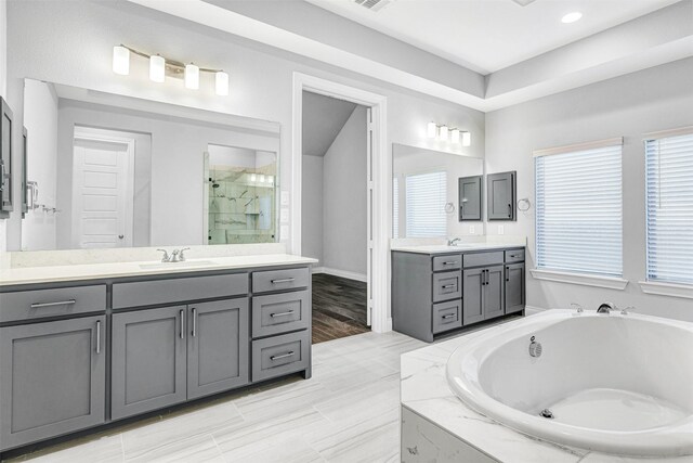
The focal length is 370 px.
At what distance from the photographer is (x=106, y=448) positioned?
1.81m

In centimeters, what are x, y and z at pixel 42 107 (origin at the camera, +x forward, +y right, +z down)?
(215, -179, -73)

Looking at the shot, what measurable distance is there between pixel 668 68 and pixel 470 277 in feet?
8.30

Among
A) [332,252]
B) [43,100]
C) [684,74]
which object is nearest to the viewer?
[43,100]

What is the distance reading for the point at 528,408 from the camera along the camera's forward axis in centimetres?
199

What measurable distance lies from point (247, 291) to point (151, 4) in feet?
6.49

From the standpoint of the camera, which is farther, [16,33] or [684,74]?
[684,74]

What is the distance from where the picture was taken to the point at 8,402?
5.37 feet

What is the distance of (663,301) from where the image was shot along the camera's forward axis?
3248 millimetres

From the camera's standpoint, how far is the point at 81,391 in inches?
71.0

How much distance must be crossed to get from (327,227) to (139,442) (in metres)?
5.90

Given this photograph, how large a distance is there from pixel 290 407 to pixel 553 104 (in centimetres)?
404

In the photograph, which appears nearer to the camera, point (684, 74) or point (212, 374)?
point (212, 374)

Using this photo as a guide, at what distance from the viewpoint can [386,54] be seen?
331 cm

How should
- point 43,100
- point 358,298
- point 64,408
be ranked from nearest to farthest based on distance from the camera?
point 64,408
point 43,100
point 358,298

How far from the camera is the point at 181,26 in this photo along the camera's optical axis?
2.55 metres

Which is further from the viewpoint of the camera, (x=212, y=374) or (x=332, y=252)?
(x=332, y=252)

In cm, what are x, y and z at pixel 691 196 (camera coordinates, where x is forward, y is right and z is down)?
(308, 291, -29)

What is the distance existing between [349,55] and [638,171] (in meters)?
2.86

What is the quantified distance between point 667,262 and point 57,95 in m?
4.82

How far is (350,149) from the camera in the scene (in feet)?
22.5

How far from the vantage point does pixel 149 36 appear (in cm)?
244

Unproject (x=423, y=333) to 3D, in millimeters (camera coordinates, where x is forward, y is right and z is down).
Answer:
(3443, 730, 960)
